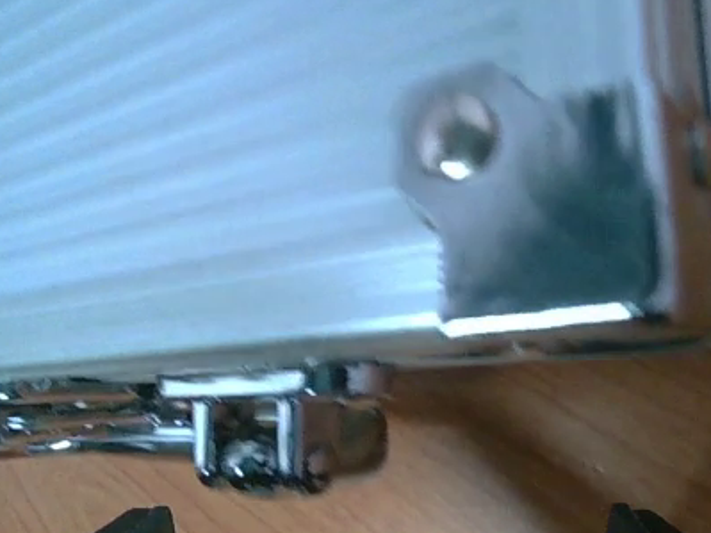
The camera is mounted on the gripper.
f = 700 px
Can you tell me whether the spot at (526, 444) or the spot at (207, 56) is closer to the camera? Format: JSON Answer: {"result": "spot at (207, 56)"}
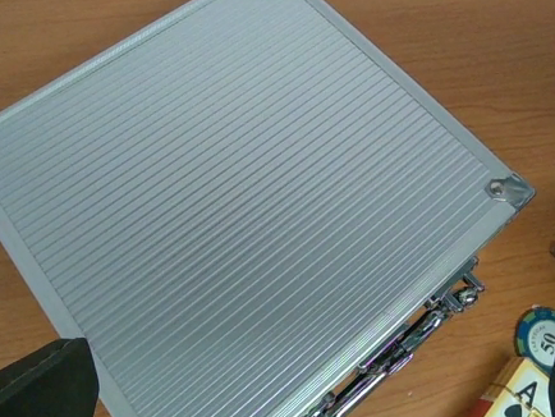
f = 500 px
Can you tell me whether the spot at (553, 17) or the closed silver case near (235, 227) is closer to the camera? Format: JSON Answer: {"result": "closed silver case near (235, 227)"}
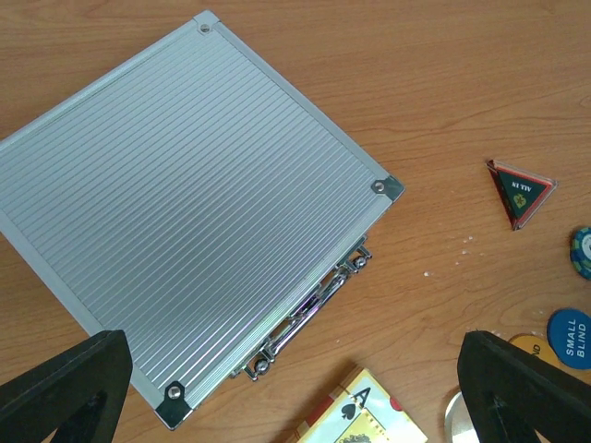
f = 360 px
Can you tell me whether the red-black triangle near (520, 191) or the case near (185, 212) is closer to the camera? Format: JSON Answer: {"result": "case"}
